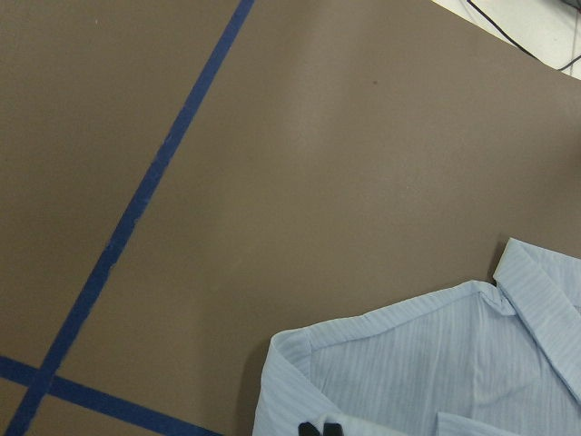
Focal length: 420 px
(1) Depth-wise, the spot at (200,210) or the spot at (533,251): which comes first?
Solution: spot at (200,210)
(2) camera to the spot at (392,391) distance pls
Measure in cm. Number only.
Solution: 27.5
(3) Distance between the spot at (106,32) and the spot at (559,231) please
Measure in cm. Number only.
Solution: 38.7
